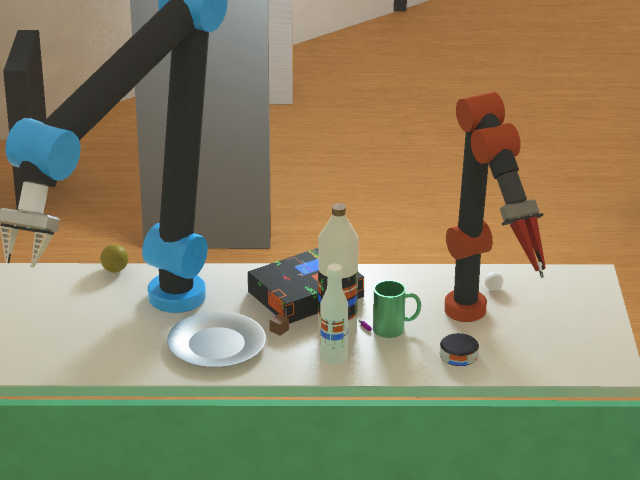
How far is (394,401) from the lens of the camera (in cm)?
342.4

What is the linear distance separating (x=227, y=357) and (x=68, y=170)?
0.59 metres

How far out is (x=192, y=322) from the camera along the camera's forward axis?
397.0cm

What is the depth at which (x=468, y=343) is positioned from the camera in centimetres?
386.3

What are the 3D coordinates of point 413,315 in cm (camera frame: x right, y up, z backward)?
(21.0, -16.9, -395.7)

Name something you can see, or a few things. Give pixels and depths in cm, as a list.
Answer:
- bottle (340,253): 383.2 cm
- ball (494,281): 408.4 cm

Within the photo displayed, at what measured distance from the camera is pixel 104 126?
623.2cm

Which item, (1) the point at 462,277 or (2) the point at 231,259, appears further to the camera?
(2) the point at 231,259

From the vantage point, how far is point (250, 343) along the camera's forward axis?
390.5 cm

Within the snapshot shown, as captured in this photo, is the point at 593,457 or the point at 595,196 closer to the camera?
the point at 593,457

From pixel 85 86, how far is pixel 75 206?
85.61 inches

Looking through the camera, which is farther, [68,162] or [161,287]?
[161,287]

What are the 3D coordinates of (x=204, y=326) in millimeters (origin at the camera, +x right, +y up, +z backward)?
(-260, -195, -3968)

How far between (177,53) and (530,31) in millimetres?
3368

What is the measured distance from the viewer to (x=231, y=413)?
11.219 feet

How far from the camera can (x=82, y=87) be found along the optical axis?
360.3 cm

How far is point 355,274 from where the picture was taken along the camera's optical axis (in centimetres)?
388.5

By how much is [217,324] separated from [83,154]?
221.1 cm
